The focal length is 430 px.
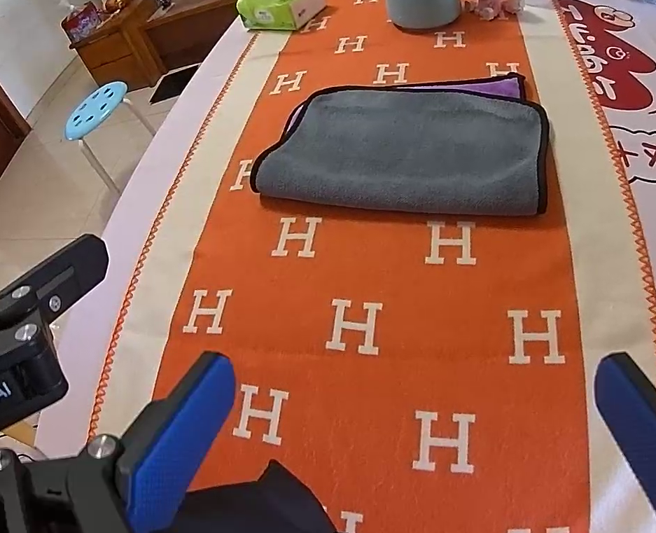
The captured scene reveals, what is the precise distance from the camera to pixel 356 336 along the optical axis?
354 millimetres

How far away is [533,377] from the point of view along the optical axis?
0.957ft

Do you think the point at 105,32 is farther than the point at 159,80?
No

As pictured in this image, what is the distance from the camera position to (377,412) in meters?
0.32

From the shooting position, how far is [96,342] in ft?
1.43

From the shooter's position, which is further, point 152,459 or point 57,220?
point 57,220

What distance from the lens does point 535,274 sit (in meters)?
0.33

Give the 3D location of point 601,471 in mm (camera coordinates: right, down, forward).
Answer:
(187, 156, 238)

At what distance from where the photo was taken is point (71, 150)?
2244 millimetres

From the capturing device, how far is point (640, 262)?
0.995ft

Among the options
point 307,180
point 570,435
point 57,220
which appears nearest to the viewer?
point 570,435

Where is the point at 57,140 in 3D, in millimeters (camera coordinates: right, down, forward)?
(-1891, -774, 2404)

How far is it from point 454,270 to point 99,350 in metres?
0.39

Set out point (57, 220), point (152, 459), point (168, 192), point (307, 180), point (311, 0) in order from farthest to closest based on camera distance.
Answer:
point (57, 220) → point (311, 0) → point (168, 192) → point (307, 180) → point (152, 459)

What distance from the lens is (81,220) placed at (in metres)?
1.84

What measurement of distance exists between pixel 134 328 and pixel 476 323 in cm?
34.3

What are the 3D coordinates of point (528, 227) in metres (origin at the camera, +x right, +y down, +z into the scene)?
(0.180, -0.033, 0.356)

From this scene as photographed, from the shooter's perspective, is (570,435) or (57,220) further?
(57,220)

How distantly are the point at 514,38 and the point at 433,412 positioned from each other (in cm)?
51.3

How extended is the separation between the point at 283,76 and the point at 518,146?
14.47 inches

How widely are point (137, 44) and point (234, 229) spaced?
230.3cm

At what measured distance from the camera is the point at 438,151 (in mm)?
413

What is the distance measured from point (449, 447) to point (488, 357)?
0.08 m
